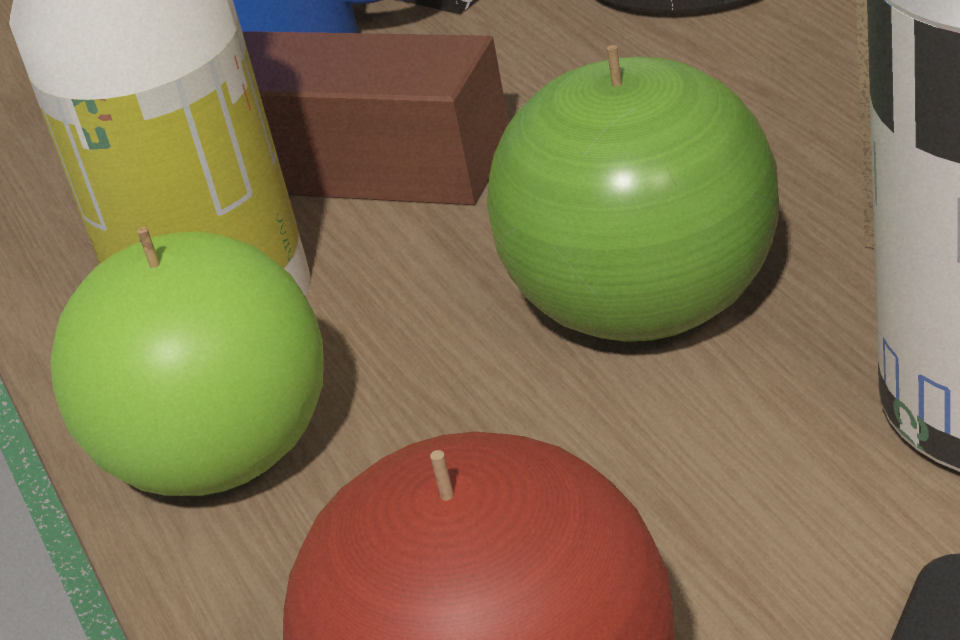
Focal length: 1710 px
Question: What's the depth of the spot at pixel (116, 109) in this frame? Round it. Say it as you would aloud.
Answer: forty-three centimetres

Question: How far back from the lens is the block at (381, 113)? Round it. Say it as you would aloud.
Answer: fifty centimetres

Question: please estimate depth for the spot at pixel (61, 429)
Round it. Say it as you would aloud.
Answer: forty-six centimetres

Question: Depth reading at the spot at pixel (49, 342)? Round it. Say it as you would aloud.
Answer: forty-nine centimetres

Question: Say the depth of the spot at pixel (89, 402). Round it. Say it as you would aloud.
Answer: forty centimetres

